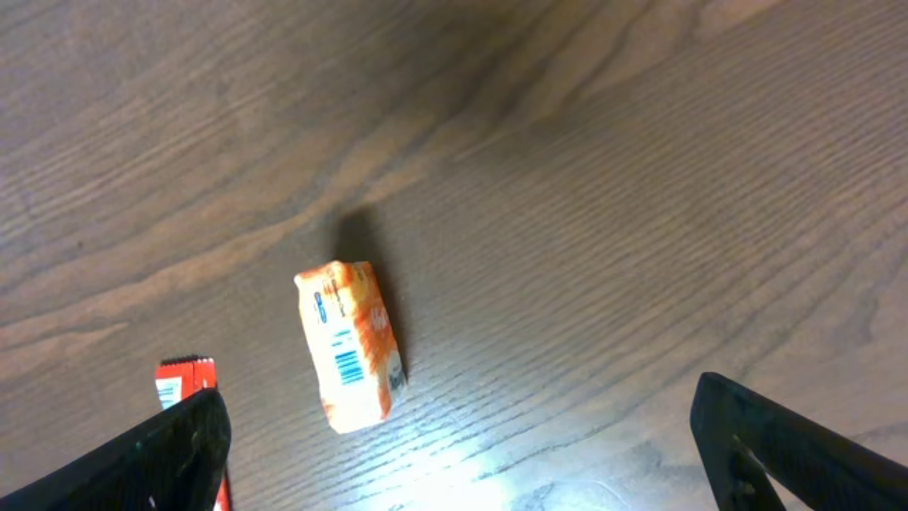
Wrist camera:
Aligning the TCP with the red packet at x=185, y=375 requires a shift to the left.
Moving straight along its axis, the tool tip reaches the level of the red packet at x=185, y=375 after 14.0 cm.
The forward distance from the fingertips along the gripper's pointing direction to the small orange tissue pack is 9.8 cm.
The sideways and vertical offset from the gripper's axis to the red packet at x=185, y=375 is 15.5 cm to the left and 10.4 cm down.
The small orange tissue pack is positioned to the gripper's left.
